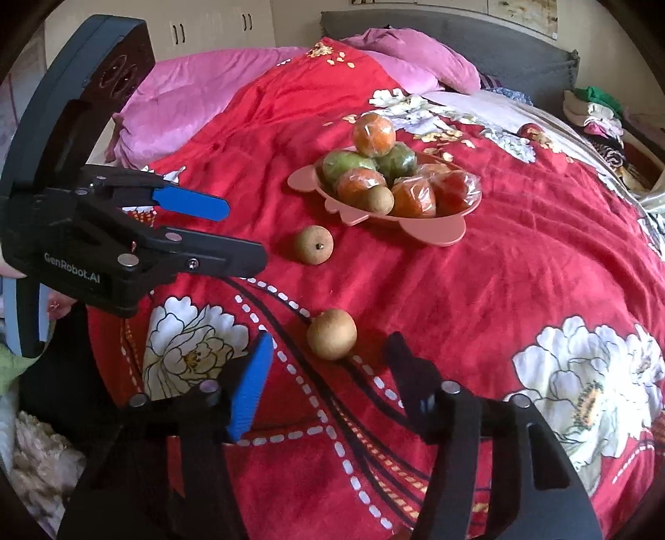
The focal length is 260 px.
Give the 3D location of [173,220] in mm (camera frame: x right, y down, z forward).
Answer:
(-147, -51, 205)

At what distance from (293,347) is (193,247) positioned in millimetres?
74

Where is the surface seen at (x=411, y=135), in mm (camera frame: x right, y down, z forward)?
(111, -187, 295)

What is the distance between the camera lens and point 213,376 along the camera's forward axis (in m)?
0.118

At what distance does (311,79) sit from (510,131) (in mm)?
463

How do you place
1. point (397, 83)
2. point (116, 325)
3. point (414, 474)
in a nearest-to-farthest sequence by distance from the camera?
point (414, 474) → point (116, 325) → point (397, 83)

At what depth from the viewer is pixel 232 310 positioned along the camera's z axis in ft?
0.488

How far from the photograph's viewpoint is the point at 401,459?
0.283ft

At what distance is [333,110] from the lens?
40.4 centimetres

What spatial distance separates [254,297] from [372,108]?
0.445 metres

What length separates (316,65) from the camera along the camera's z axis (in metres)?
0.371

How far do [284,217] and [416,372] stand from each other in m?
0.157

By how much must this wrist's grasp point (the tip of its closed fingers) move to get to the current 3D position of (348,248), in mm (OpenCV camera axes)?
(12, -54, 43)

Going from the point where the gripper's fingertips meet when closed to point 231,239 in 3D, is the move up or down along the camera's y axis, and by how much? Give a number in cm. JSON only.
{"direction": "up", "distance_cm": 5.2}

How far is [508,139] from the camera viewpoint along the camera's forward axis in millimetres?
300

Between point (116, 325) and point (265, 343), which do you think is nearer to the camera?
point (265, 343)

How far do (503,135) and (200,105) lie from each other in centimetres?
52.7

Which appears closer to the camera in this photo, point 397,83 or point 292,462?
point 292,462

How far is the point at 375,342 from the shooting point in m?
0.128

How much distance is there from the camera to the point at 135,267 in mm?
61

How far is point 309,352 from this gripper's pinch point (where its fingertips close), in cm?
1.3

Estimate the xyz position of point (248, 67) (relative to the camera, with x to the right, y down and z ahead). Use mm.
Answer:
(-163, -417, 369)

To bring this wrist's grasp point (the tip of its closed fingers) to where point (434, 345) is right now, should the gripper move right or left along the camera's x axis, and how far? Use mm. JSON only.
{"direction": "right", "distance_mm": 53}

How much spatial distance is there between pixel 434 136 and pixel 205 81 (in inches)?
17.35

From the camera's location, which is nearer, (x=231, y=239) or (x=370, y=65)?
(x=231, y=239)

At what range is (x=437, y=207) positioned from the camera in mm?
175

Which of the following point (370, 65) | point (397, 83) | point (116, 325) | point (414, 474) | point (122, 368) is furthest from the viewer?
point (397, 83)
